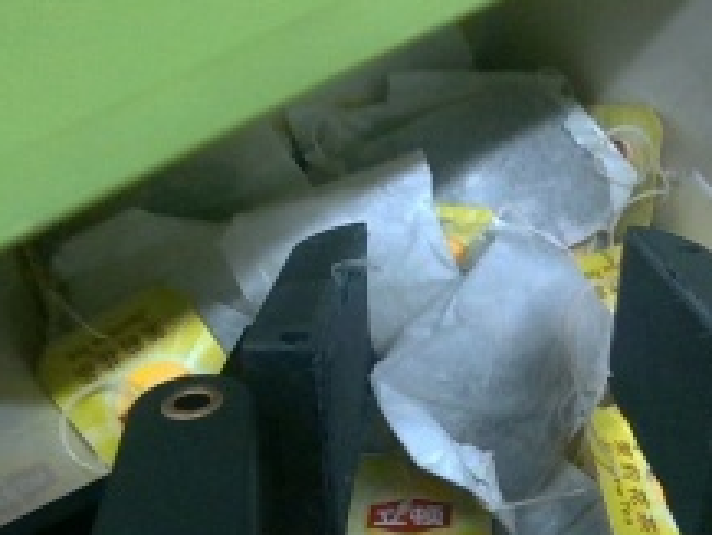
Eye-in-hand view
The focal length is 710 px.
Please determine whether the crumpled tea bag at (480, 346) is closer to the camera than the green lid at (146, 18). No.
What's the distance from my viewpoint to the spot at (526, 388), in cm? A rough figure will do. 11 cm.
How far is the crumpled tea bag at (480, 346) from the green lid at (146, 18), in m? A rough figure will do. 0.07 m.
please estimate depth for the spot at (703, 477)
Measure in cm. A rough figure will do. 7 cm.
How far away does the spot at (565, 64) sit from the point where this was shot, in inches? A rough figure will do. 6 in.
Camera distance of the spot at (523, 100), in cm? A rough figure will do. 15 cm.
